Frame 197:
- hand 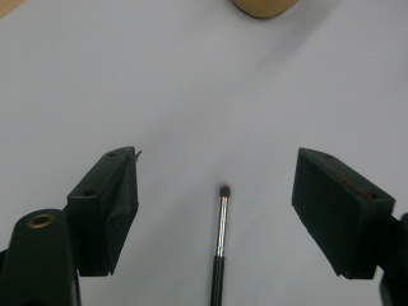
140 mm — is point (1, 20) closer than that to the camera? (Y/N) N
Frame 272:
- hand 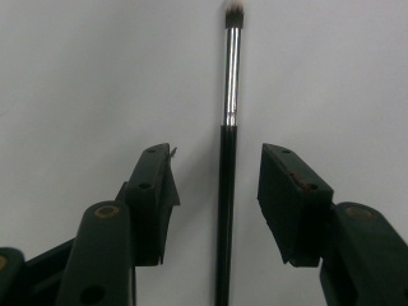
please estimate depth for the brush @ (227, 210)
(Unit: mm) 134 mm
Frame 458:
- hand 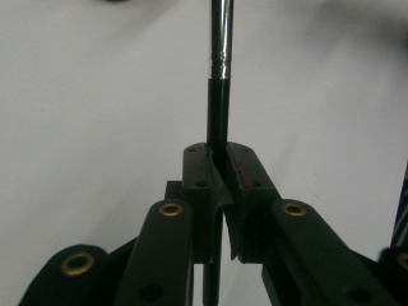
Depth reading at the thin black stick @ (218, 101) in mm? 81 mm
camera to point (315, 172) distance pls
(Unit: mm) 213 mm
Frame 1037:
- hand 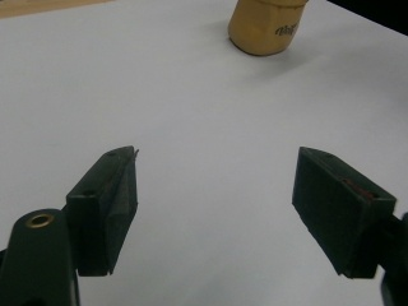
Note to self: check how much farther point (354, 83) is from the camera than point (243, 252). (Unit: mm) 169 mm
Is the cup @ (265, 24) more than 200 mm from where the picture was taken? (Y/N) Y
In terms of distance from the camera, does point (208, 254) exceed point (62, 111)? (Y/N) N
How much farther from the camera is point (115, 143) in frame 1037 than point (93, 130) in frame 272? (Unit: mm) 85 mm
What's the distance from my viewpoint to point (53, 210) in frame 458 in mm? 162 mm
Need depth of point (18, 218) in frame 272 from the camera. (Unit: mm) 135 mm
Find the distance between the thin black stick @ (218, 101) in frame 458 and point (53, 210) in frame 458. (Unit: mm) 134 mm
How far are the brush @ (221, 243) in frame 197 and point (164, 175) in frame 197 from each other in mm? 65 mm
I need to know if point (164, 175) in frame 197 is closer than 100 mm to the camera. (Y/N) N
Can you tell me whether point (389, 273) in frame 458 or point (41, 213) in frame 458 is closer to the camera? point (389, 273) in frame 458
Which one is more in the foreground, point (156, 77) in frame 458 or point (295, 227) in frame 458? point (295, 227) in frame 458
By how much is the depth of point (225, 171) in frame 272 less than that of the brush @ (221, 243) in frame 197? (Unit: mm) 63 mm
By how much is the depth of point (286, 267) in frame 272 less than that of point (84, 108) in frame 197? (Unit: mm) 87 mm
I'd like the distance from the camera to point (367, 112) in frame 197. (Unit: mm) 233 mm
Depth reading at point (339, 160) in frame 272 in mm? 135 mm
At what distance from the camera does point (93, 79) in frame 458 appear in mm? 213 mm
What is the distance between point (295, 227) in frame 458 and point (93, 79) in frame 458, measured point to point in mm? 198 mm
